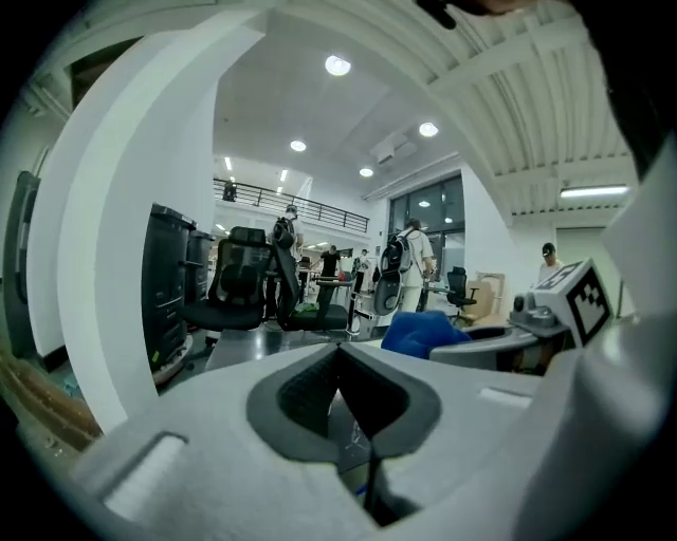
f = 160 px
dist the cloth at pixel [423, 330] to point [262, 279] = 1.4m
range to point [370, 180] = 6.7m
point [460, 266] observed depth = 4.4m
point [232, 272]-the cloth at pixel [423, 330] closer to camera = The cloth at pixel [423, 330]
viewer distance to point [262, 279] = 1.3m
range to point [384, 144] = 4.6m
